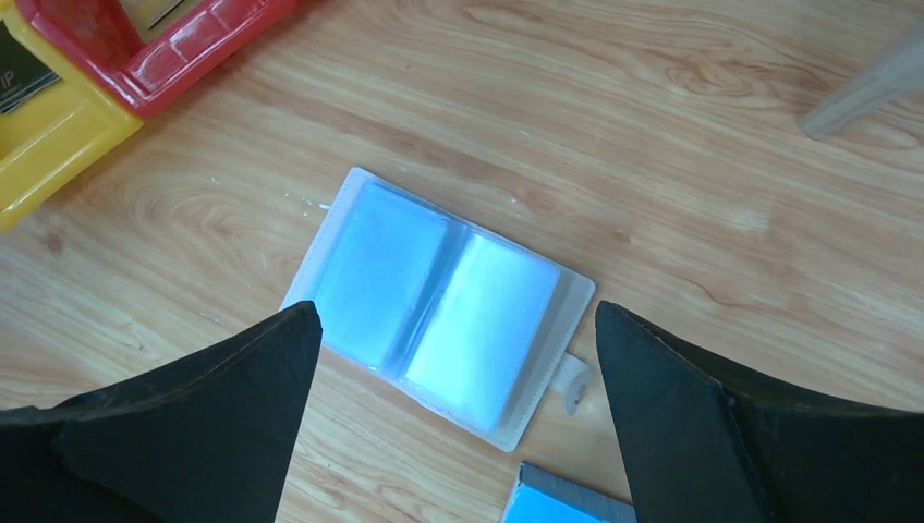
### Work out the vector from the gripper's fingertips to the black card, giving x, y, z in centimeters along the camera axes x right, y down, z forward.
(-29.5, -14.7, 17.6)

